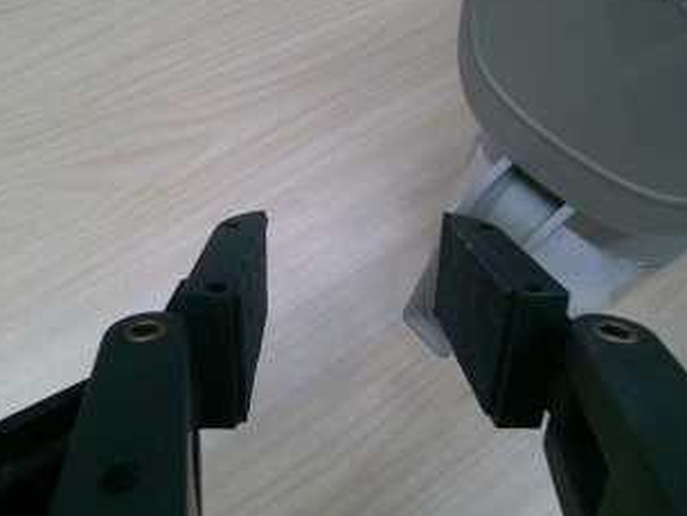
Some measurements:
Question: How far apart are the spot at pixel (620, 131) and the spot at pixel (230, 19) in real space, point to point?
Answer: The distance is about 10.7 inches.

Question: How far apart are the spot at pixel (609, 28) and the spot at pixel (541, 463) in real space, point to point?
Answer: The distance is about 5.8 inches.

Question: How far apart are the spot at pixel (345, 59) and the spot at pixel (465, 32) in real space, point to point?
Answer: The distance is about 7.5 inches.

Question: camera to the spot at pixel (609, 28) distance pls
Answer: Somewhere near 3.6 inches.

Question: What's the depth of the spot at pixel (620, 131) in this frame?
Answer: The spot at pixel (620, 131) sits about 4.0 inches away.

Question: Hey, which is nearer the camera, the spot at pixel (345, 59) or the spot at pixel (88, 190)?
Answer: The spot at pixel (88, 190) is closest.

